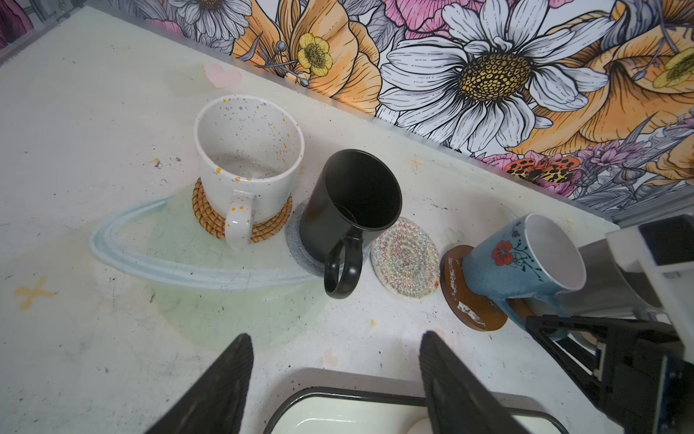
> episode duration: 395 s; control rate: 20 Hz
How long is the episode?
395 s
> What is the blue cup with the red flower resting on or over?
It is over a brown round coaster.
> Depth estimate for the white mug at (250, 150), please.
Approximately 27.8 centimeters
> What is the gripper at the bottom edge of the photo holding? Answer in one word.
Nothing
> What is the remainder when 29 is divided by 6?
5
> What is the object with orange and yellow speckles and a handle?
A white mug
